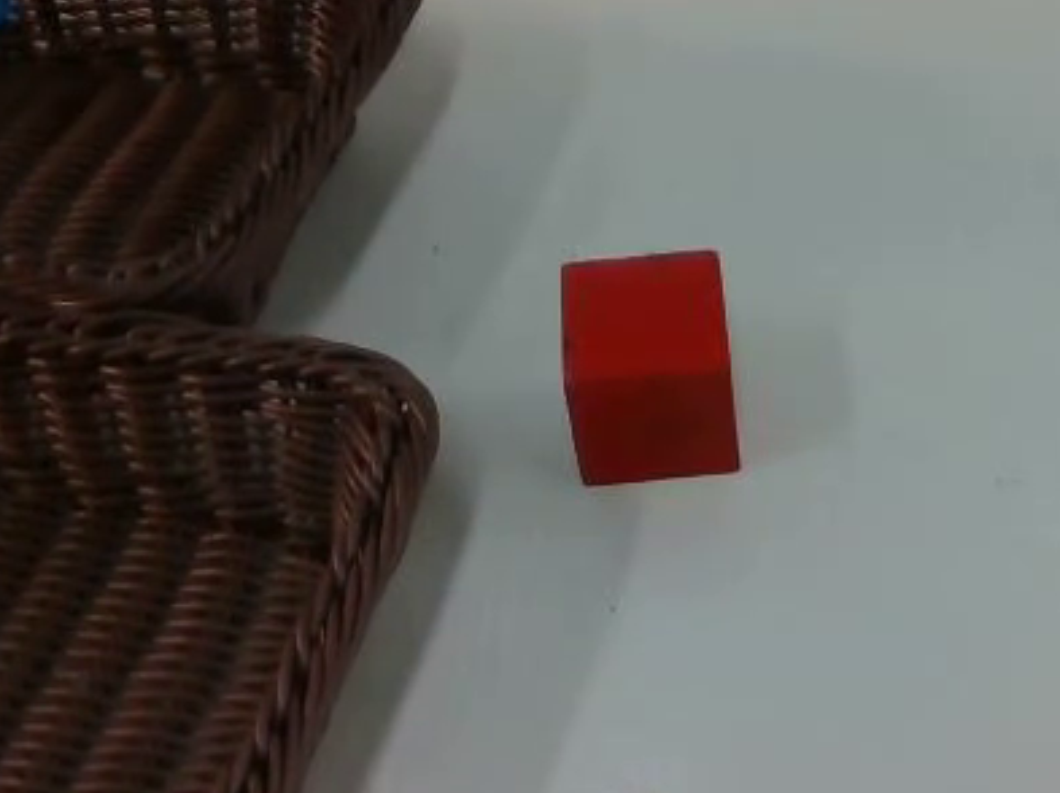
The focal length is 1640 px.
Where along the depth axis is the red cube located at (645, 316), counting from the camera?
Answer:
47.6 centimetres
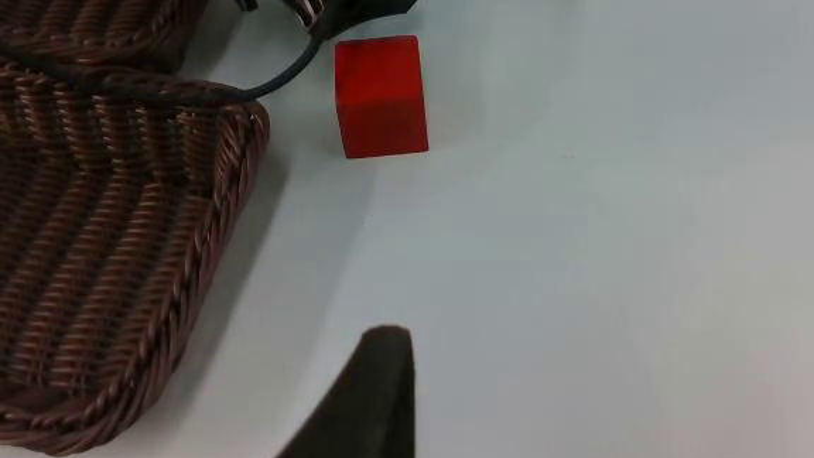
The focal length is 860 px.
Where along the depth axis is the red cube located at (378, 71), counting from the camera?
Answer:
47.4 centimetres
